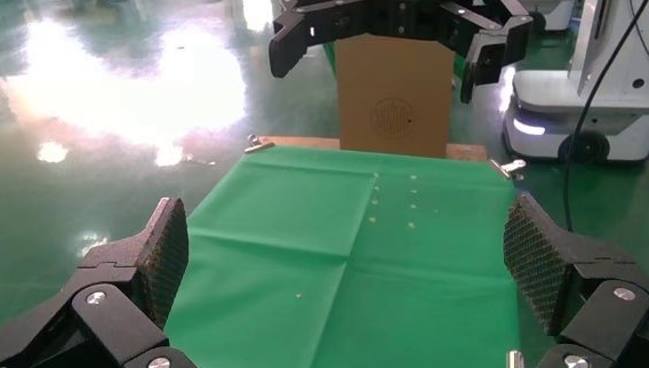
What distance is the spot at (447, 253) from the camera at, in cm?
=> 84.7 centimeters
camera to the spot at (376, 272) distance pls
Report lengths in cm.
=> 80.5 centimeters
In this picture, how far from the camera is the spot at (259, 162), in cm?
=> 107.7 centimeters
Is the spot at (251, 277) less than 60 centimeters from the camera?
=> no
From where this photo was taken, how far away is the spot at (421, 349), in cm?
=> 68.0 centimeters
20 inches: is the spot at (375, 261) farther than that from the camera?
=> yes
